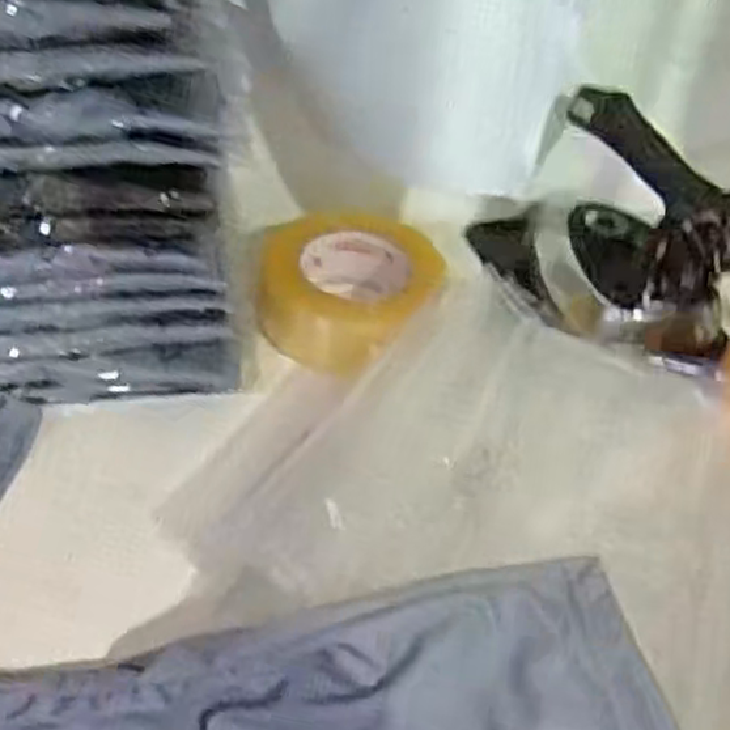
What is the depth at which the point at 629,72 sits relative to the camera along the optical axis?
738 millimetres

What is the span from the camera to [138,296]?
571 millimetres

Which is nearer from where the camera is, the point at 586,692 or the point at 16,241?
the point at 586,692

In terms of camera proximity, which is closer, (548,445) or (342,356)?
(548,445)

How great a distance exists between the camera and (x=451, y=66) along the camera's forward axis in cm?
60.2

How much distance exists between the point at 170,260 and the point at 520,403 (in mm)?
221

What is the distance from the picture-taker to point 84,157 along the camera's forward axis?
501 millimetres

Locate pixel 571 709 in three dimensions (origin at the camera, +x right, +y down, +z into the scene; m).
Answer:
(0.093, 0.156, 0.440)

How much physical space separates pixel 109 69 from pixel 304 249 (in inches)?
9.96

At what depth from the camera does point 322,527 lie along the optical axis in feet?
1.573

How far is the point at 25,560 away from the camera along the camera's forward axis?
530 millimetres

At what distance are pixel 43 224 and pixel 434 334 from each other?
0.236 meters

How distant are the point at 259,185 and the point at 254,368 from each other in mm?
150

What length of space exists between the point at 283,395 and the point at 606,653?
0.261 meters

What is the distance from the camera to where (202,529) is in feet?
1.819

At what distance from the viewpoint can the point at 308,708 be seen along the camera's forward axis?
0.449 metres

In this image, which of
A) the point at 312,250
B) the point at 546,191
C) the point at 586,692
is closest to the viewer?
the point at 586,692

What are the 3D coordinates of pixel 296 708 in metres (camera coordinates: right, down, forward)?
(-0.032, 0.160, 0.450)

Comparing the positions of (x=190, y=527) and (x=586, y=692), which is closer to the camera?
(x=586, y=692)

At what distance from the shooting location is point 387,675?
17.63 inches

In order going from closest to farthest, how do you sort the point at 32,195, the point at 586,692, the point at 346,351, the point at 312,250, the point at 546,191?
1. the point at 586,692
2. the point at 32,195
3. the point at 346,351
4. the point at 312,250
5. the point at 546,191

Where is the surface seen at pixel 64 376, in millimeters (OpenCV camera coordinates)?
(-186, 7, 594)

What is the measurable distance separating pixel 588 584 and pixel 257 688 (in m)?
0.171
